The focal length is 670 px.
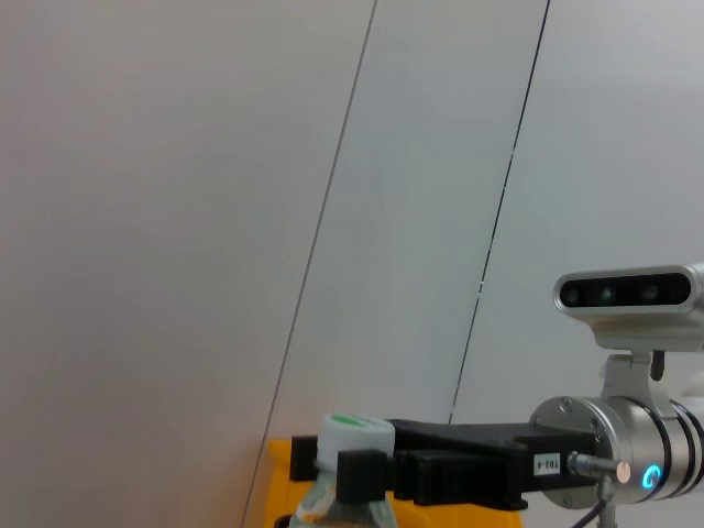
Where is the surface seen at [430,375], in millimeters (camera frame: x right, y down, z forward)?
(117, 149, 914)

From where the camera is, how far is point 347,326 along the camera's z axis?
731mm

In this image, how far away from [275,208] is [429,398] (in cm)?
43.0

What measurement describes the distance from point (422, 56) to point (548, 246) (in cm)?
34.4

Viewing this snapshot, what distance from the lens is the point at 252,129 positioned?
0.571 metres

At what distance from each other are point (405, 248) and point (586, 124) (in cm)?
35.7

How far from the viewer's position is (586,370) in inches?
35.49

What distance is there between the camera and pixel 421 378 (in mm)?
893

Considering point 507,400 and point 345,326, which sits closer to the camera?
point 345,326

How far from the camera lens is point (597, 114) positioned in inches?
37.47

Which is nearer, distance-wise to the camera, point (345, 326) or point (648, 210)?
point (345, 326)

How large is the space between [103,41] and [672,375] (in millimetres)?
751

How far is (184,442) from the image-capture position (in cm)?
56.3

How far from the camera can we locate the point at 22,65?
40.9cm

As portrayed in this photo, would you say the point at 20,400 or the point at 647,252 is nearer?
the point at 20,400

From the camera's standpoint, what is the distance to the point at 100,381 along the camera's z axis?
0.488m

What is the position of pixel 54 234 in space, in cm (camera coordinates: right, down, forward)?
(-19.0, -2.1, 44.2)

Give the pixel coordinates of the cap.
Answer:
[354, 433]
